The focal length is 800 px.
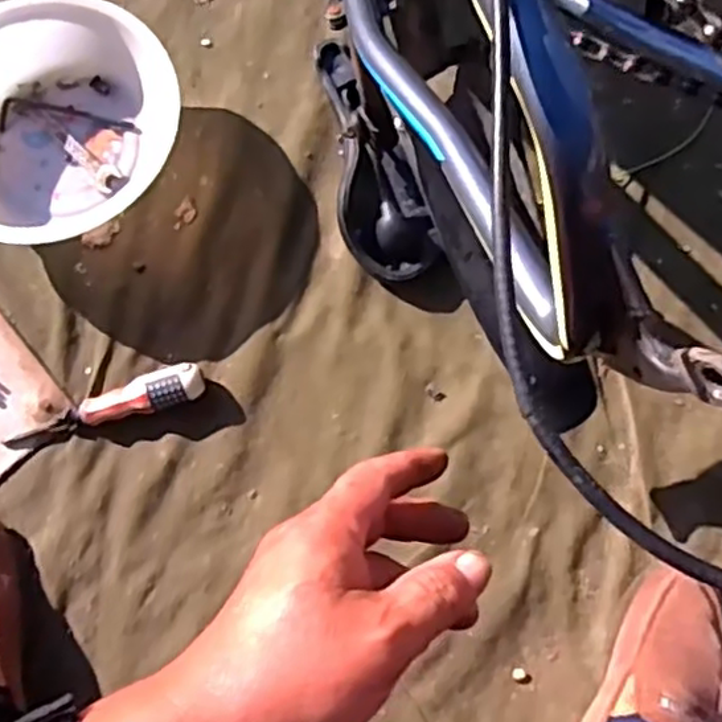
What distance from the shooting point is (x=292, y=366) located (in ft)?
2.477

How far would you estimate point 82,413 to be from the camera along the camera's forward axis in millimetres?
727

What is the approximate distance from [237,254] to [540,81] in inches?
22.81

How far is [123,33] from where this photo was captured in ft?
2.407

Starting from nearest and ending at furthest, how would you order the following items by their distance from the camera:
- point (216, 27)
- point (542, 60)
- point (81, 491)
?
point (542, 60) → point (81, 491) → point (216, 27)

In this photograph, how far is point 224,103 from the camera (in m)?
0.793

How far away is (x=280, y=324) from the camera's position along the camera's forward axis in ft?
2.493

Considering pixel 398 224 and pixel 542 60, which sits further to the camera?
pixel 398 224

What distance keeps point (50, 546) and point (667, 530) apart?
1.815 feet

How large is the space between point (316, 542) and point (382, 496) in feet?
0.152

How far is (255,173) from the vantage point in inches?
30.78

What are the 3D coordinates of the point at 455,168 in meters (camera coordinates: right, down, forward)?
(0.044, -0.091, 0.377)

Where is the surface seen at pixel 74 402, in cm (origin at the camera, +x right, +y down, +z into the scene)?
(-27.0, 3.9, 74.2)

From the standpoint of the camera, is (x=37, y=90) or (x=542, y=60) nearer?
(x=542, y=60)

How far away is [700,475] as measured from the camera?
0.746 meters

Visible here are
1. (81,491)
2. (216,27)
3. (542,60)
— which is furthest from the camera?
(216,27)

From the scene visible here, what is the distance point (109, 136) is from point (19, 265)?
0.156 meters

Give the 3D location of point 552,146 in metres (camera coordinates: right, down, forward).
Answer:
(0.053, -0.060, 0.226)

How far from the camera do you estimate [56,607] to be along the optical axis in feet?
2.335

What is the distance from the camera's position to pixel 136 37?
2.395ft

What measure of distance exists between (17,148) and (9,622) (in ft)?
1.468

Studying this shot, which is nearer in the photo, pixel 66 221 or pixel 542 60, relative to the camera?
pixel 542 60

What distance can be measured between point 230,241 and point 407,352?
204 mm
